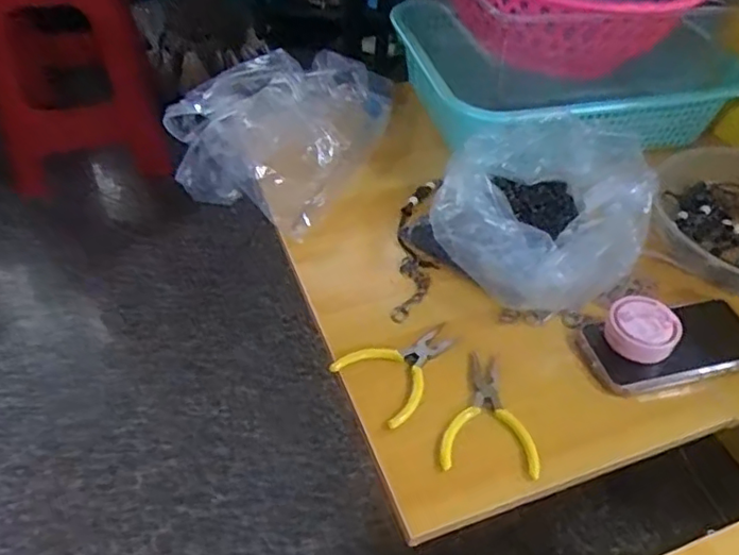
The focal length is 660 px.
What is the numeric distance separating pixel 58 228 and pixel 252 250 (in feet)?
1.508

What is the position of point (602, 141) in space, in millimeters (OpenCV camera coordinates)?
(237, -138, 668)

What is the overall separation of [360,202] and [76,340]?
0.732m

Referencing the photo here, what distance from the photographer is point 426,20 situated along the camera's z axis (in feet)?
2.866

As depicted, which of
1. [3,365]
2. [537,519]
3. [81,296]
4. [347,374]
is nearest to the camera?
[347,374]

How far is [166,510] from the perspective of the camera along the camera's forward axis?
3.213 ft

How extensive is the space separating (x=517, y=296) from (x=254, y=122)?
0.350 metres

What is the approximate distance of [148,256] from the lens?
136.7cm

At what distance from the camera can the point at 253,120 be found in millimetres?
731

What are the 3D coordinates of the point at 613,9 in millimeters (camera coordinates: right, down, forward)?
(238, -261, 641)

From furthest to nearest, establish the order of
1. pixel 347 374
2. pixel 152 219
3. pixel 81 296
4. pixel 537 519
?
pixel 152 219 → pixel 81 296 → pixel 537 519 → pixel 347 374

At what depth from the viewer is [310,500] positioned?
3.288 ft

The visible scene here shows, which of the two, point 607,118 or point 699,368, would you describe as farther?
point 607,118

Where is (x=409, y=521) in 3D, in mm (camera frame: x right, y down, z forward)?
(29, 176, 475)

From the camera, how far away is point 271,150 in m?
0.760

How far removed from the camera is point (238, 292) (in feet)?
4.183

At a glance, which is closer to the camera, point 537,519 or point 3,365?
point 537,519

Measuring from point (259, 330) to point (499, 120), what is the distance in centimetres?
69.1

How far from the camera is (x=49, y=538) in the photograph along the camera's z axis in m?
0.950

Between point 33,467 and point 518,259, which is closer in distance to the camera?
point 518,259

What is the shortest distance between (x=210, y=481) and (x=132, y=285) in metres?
0.473

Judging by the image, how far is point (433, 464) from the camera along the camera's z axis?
19.91 inches

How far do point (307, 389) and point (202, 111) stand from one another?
22.11 inches
